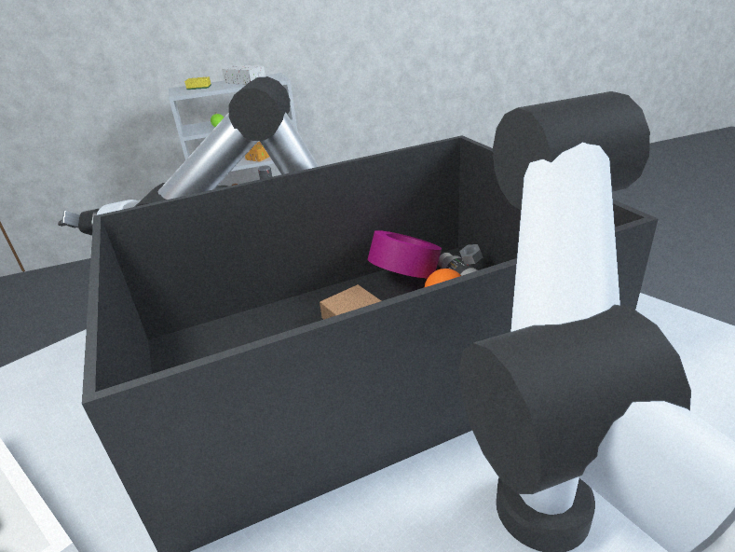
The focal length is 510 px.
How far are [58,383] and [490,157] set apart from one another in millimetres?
742

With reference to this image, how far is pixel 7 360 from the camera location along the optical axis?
7.283 ft

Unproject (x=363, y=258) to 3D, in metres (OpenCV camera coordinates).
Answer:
(-0.007, -0.031, 0.915)

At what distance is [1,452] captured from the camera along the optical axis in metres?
0.484

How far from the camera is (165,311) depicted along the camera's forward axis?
80.5 centimetres

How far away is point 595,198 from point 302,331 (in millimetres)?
260

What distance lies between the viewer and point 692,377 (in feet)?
2.175

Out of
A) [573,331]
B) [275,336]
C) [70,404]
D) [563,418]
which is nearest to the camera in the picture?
[563,418]

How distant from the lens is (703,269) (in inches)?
95.11

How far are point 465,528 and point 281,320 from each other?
44.0 centimetres

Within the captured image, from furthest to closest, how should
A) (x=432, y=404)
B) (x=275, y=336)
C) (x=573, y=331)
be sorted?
1. (x=432, y=404)
2. (x=275, y=336)
3. (x=573, y=331)

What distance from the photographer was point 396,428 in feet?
1.821

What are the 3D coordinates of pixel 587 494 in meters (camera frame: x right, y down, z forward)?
(0.214, 0.212, 0.495)

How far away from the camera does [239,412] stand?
17.93 inches

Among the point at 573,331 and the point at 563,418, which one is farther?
the point at 573,331

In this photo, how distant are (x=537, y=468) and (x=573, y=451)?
16 mm

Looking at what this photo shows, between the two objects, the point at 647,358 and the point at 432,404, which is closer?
the point at 647,358

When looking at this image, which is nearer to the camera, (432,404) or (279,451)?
(279,451)

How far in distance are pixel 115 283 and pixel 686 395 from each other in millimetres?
634

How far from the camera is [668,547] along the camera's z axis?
0.674 feet

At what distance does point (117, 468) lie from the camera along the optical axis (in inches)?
16.89

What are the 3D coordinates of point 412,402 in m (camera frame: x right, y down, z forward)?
(0.048, 0.136, 0.546)

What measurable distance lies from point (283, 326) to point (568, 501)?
0.488 metres
